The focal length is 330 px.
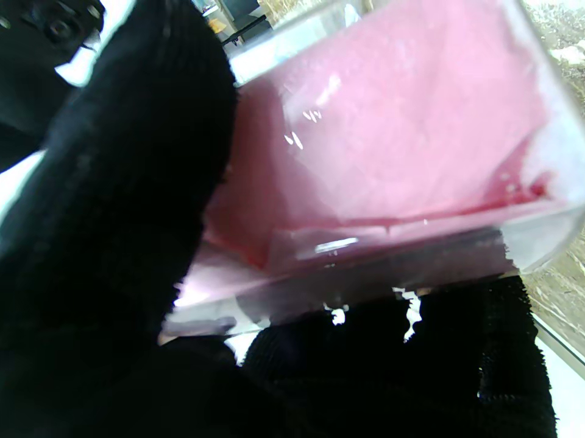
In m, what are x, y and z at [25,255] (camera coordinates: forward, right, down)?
(0.053, -0.038, 0.005)

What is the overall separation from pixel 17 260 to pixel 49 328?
1.1 cm

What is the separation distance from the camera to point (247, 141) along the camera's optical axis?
0.086 m

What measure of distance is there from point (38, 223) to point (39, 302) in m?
0.011

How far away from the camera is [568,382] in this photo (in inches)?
17.40

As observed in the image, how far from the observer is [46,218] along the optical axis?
0.177 feet

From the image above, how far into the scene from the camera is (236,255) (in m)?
0.084

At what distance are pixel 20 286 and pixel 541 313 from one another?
54.6cm

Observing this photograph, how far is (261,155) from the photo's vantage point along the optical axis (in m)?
0.085

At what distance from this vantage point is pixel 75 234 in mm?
55

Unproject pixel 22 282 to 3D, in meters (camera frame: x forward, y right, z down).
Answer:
(0.052, -0.038, 0.009)

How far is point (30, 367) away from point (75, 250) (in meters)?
0.017

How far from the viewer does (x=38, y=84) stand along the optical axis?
0.611 feet

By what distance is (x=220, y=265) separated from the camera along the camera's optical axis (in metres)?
0.085

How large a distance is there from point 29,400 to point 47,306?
0.012 metres

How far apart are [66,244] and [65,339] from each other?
0.045 feet

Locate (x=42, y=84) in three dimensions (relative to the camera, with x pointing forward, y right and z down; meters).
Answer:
(0.187, -0.128, -0.069)

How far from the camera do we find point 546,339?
1.541 feet
